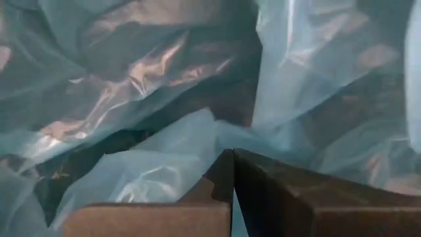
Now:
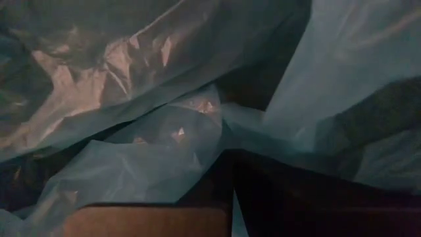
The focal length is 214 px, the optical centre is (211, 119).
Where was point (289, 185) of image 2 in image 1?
on the gripper
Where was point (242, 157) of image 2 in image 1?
on the gripper
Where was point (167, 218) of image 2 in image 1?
on the gripper
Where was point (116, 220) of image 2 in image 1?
on the gripper
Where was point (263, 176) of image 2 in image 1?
on the gripper
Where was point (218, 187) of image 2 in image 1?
on the gripper
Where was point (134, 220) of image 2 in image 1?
on the gripper
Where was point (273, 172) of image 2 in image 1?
on the gripper
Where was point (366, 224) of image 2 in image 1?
on the gripper
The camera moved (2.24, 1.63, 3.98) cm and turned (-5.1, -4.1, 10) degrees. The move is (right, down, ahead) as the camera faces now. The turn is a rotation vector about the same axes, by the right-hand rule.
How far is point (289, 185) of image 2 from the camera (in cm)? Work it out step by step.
Match in image 1: it moves with the camera, so can't triangulate
Depth ≈ 6.4 cm
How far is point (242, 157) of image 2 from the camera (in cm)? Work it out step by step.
Match in image 1: it moves with the camera, so can't triangulate
Depth ≈ 9.2 cm
